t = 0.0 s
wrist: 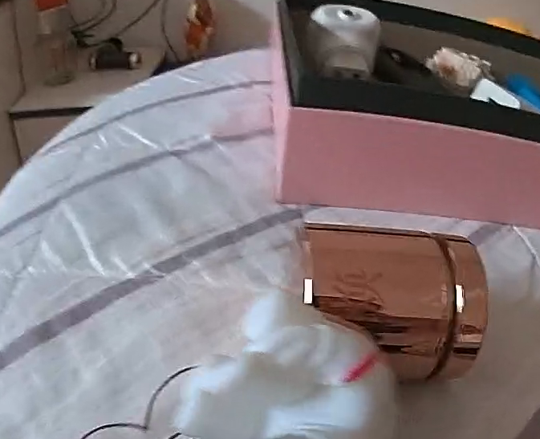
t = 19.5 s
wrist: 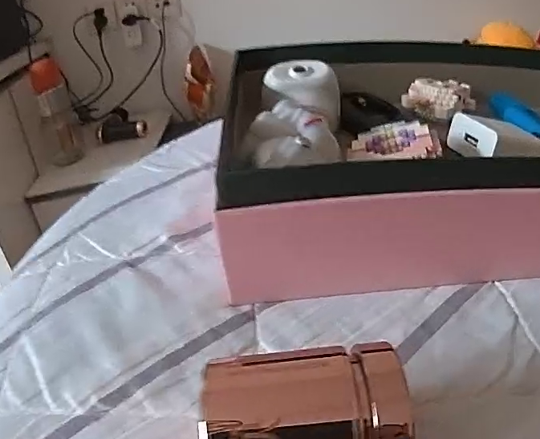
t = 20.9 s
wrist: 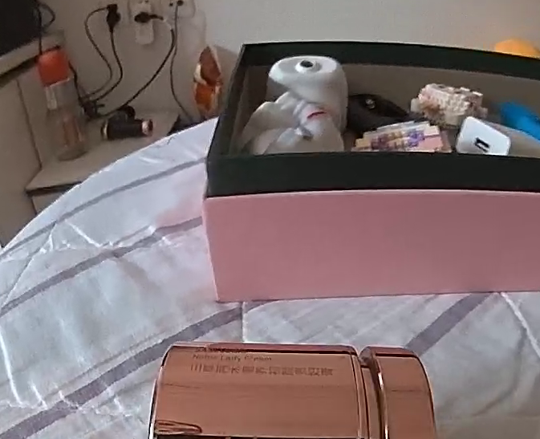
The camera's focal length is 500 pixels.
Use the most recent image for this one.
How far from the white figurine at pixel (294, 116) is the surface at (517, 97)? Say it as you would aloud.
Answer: Twenty-four centimetres.
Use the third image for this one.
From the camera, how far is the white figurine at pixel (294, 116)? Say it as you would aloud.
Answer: Twenty-two centimetres.
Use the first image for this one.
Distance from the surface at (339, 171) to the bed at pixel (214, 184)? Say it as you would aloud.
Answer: Five centimetres.
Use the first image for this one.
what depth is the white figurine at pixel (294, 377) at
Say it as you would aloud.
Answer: Nine centimetres.
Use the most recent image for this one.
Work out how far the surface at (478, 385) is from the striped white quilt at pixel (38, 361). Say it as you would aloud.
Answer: Fifteen centimetres.
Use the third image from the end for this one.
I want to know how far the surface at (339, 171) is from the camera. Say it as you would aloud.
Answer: Twenty centimetres.
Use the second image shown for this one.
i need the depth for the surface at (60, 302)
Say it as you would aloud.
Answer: Twenty-one centimetres.
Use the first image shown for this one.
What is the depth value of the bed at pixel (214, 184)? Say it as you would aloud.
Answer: Twenty-one centimetres.
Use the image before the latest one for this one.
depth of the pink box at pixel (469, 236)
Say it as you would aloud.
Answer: Eighteen centimetres.
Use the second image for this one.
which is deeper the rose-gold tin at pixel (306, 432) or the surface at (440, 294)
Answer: The surface at (440, 294).
